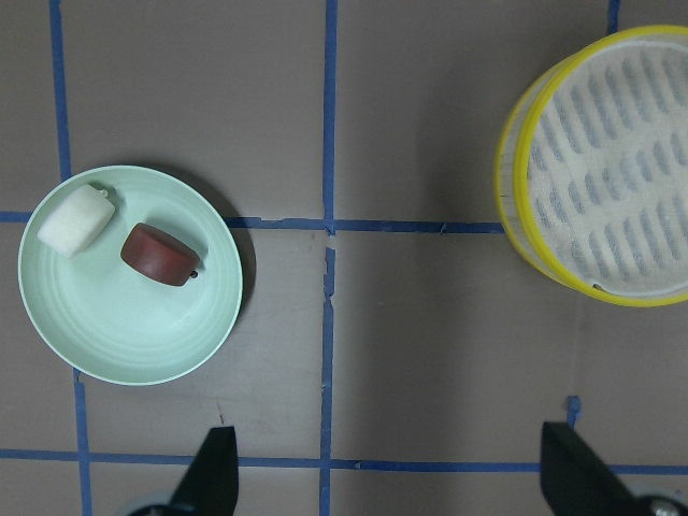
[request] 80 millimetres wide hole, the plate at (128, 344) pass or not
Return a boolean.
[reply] False
